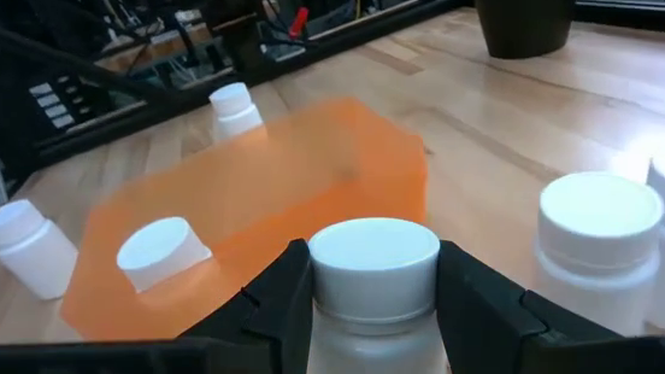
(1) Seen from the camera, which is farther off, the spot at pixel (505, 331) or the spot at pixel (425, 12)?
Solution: the spot at pixel (425, 12)
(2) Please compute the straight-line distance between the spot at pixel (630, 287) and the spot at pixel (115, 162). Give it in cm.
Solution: 55.5 centimetres
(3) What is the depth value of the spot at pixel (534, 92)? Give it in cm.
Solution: 35.2 centimetres
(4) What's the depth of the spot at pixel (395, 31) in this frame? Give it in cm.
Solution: 65.0 centimetres
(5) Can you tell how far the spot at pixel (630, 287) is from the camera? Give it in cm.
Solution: 12.3 centimetres
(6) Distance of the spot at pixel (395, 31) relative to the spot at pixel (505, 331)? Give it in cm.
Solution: 65.4 centimetres
